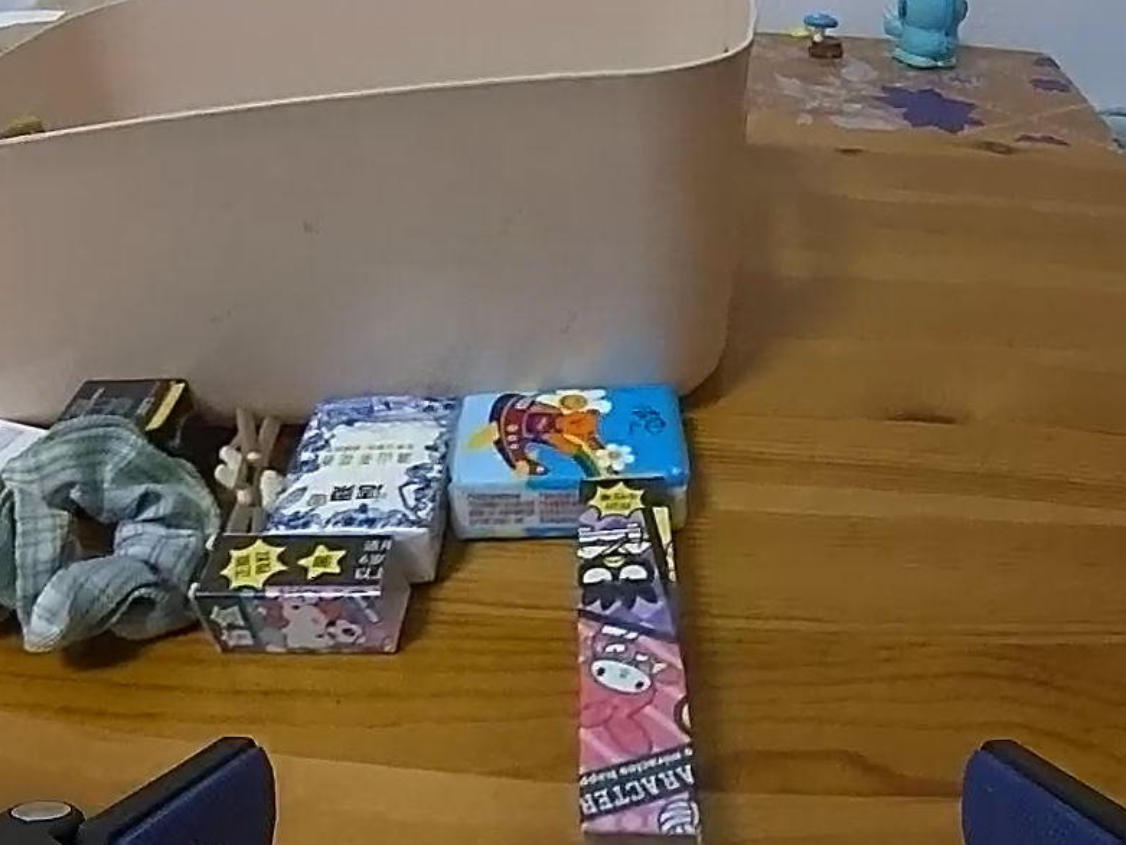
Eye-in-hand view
Input: does moving the star-marked box at pixel [267, 591] to the small blue figurine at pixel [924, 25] mean bringing it closer to the camera or farther from the camera?
Output: farther
Input: Which side of the long cartoon-printed box at pixel [636, 760] is the small blue figurine on in the image, left or right?
Output: right
Input: Horizontally, relative to the star-marked box at pixel [267, 591], is the long cartoon-printed box at pixel [636, 760] left or right in the picture?
Output: right
Input: quick depth q: does the long cartoon-printed box at pixel [636, 760] need to go farther from the cam or closer to the cam to get to the small blue figurine?
Output: farther
Input: On the screen, which way vertically is the small blue figurine from the star-marked box at pixel [267, 591]? Up or down?
Output: up
Input: Which way does the long cartoon-printed box at pixel [636, 760] have to go in the picture to reach the star-marked box at pixel [267, 591]? Up or down?
Output: up
Input: If the fingers spread to 2 cm, is the star-marked box at pixel [267, 591] too wide for them? True or false?
Output: true
